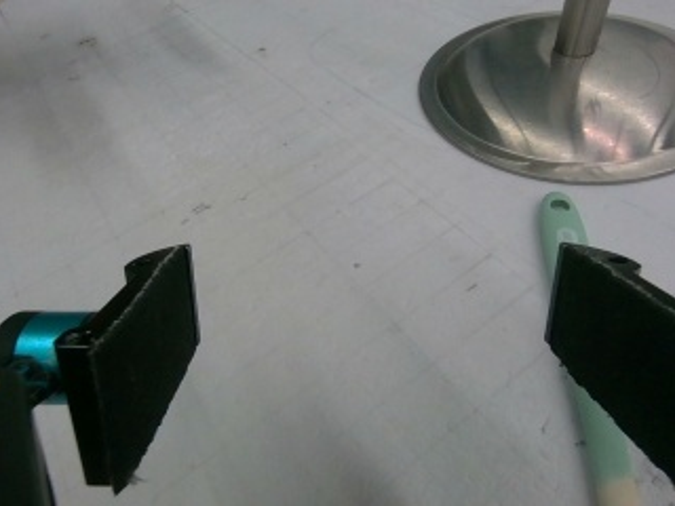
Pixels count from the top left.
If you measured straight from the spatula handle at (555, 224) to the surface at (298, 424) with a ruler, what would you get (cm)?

About 12.0 centimeters apart.

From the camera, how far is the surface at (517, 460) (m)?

Close to 0.132 meters.

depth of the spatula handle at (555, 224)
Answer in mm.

Its depth is about 177 millimeters.

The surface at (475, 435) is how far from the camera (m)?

Around 0.137 meters.

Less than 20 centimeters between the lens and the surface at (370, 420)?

Yes.

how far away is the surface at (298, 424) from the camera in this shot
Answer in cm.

14.6 centimeters or so.

